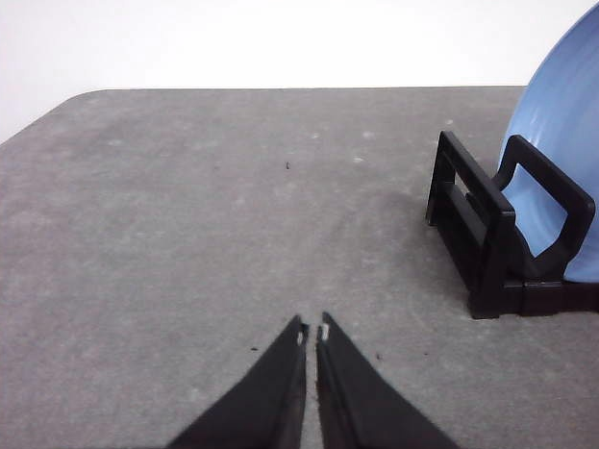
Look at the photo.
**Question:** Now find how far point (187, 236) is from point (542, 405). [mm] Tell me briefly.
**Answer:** Point (542, 405) and point (187, 236) sit about 271 millimeters from each other.

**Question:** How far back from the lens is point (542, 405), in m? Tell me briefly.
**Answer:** The camera sees point (542, 405) at a depth of 0.224 meters.

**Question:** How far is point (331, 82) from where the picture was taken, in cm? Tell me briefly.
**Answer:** In camera coordinates, point (331, 82) has a depth of 69.1 centimeters.

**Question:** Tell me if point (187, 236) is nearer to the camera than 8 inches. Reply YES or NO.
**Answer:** NO

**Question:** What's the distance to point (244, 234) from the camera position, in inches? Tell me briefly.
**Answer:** Point (244, 234) appears at a camera distance of 14.3 inches.

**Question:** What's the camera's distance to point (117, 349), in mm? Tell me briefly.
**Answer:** Seen from the camera, point (117, 349) lies at a depth of 266 millimeters.

